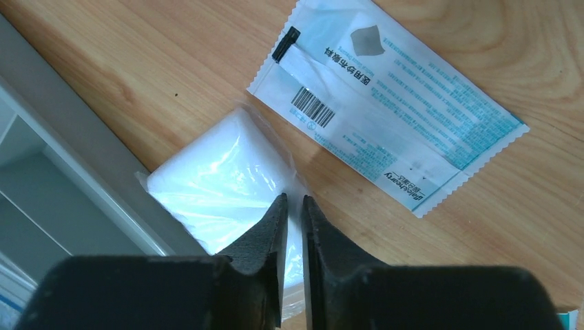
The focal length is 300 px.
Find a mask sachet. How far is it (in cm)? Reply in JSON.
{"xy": [393, 111], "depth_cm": 12.8}
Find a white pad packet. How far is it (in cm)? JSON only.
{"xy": [221, 175], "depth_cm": 15.0}
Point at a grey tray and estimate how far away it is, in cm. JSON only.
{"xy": [82, 144], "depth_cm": 15.4}
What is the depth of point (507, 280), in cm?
3.3
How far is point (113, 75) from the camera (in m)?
0.16
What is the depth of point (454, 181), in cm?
13.5
